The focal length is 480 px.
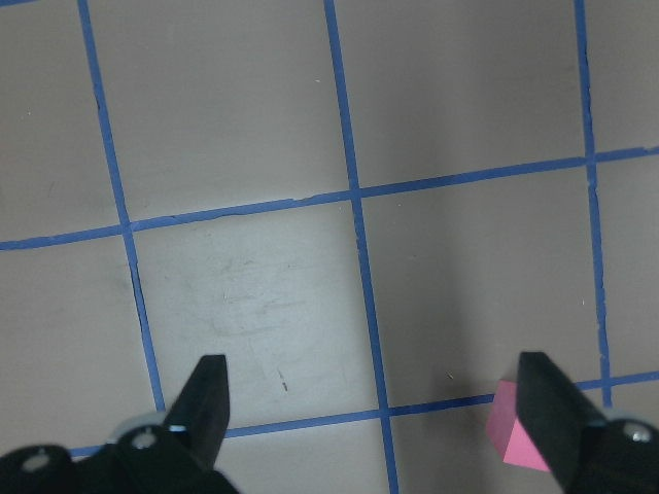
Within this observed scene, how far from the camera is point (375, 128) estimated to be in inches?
18.90

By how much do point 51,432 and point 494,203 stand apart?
20.94 inches

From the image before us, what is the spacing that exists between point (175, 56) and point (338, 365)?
1.162ft

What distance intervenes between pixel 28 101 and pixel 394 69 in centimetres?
36.5

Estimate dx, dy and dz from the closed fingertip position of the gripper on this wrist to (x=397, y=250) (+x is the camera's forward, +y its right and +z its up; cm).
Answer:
(33.7, 5.0, 3.3)

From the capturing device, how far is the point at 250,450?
524 millimetres

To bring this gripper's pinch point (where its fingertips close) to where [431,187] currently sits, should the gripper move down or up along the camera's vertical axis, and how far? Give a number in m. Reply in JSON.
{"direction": "up", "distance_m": 0.097}

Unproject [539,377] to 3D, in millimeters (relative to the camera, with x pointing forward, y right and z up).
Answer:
(128, 54, -35)

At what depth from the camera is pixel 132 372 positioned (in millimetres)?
513

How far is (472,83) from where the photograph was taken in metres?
0.47

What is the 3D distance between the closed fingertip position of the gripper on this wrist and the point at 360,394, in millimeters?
377

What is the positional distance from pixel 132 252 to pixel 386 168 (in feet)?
0.90

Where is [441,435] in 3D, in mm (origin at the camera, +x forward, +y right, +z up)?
(521, 112, -206)

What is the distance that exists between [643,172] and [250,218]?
1.312 feet

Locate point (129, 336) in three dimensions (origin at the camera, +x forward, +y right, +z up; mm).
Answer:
(508, -220, -95)

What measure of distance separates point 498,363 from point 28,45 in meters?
0.57

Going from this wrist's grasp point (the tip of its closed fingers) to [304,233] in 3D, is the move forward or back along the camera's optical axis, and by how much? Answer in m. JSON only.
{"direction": "forward", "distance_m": 0.335}

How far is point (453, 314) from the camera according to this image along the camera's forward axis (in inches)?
19.85

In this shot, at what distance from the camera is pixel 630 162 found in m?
0.48

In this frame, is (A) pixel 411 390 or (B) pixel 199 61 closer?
(B) pixel 199 61

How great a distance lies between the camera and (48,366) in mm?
512

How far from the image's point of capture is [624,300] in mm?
502

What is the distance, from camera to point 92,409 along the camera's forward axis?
20.39 inches

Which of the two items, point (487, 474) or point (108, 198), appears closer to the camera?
point (108, 198)

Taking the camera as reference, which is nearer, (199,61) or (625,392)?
(199,61)
